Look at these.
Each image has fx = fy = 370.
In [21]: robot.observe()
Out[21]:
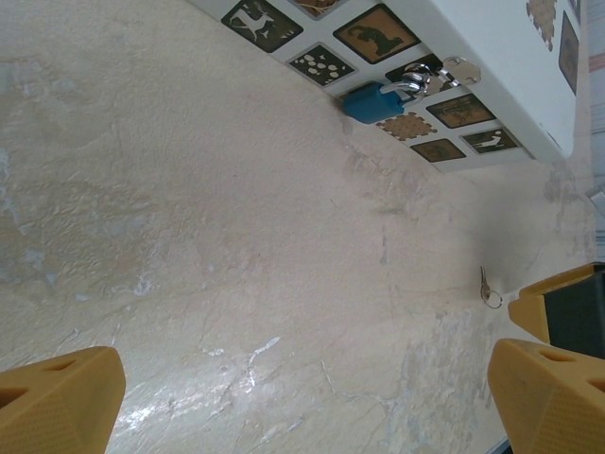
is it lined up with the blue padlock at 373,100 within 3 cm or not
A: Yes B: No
B
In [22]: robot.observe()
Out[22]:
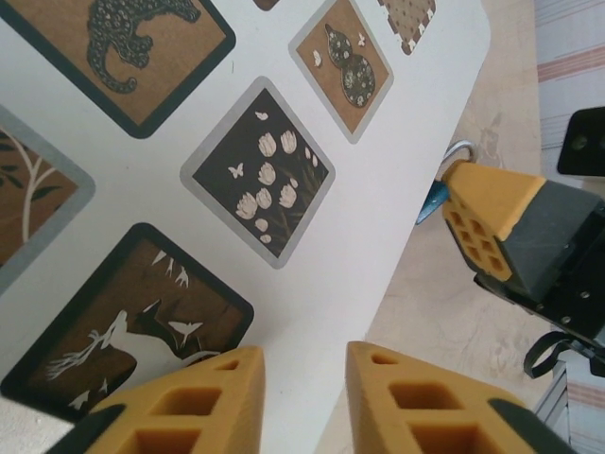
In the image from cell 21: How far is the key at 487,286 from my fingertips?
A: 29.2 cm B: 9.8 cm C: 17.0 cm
A
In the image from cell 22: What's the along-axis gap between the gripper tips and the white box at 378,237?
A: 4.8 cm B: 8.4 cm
A
